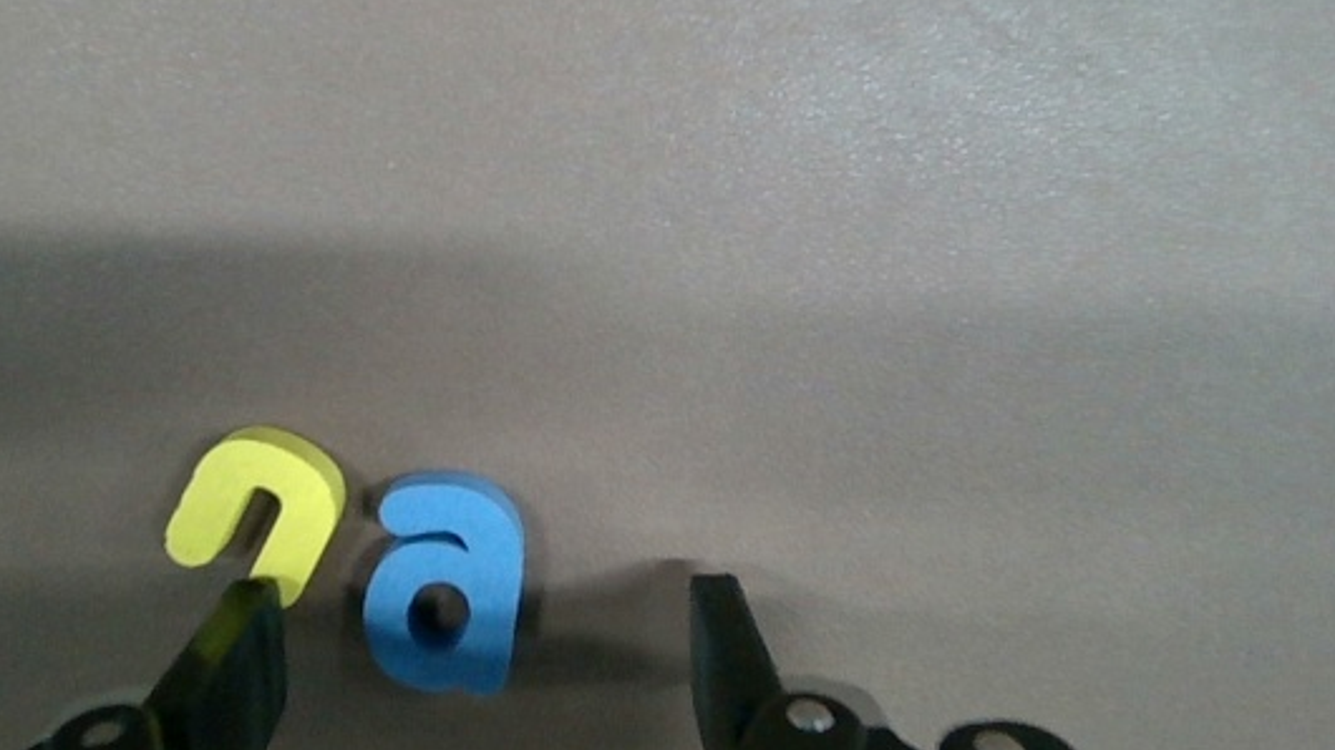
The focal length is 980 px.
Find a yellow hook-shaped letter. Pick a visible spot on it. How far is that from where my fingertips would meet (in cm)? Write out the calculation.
Where the fingertips would meet: pixel (485, 610), depth ≈ 16.4 cm
Yellow hook-shaped letter: pixel (255, 459), depth ≈ 15.0 cm
Ahead = object depth - fingertip depth = 15.0 - 16.4 = -1.4 cm
Right of the fingertips ≈ -3.5 cm
Down from the fingertips ≈ -2.8 cm
Total distance = sqrt(ahead^2 + right^2 + down^2) = sqrt((-1.4)^2 + (-3.5)^2 + (-2.8)^2) = 4.7 cm
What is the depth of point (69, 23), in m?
0.155
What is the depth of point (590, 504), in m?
0.159
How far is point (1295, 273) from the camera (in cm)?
15.7
